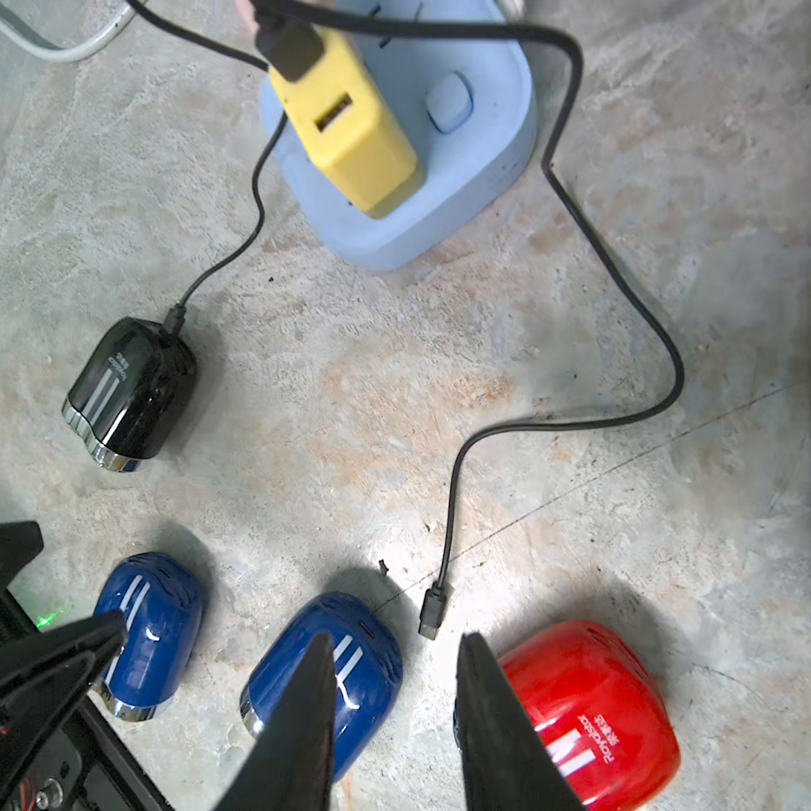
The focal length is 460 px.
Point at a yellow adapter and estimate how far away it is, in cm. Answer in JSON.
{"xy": [361, 153], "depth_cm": 13.9}
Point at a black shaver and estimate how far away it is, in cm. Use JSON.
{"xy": [128, 398], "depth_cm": 22.2}
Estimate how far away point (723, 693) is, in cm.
16.0
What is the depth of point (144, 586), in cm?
22.3
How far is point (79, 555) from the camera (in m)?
0.278
